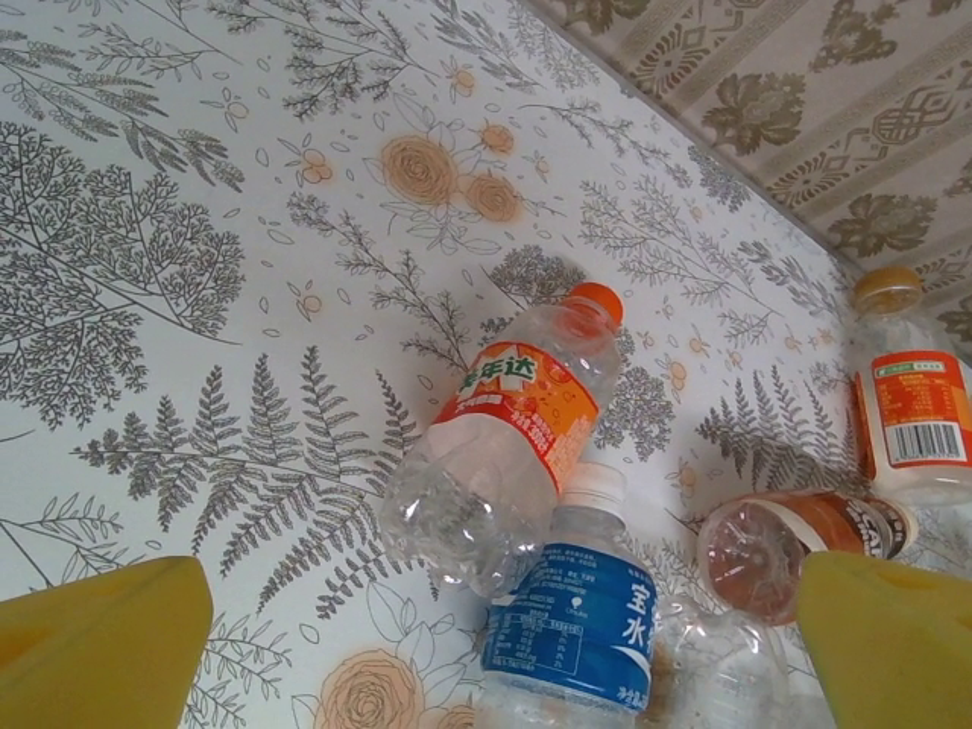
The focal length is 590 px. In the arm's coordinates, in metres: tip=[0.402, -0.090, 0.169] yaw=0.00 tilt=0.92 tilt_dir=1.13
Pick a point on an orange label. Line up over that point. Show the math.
Orange label: pixel (514, 383)
Going straight down, the gripper lands at: (305, 583)
Offset right in the image ≈ 0.060 m
Offset up in the image ≈ 0.071 m
Image right, in the arm's axes = (cos(yaw), sin(yaw)) = (cos(0.00), sin(0.00)) = (1.000, 0.000)
Image up, in the arm's axes = (-sin(yaw), cos(yaw)) = (0.000, 1.000)
Move = offset right * image right + offset up * image up = 0.060 * (1.000, 0.000) + 0.071 * (0.000, 1.000) = (0.060, 0.071) m
New position = tip + move = (0.402, -0.090) + (0.060, 0.071) = (0.462, -0.019) m
Distance to move = sqrt(0.060^2 + 0.071^2) = 0.093 m
Lined up before moving (within 0.02 m)? 0.093 >= 0.02, so no
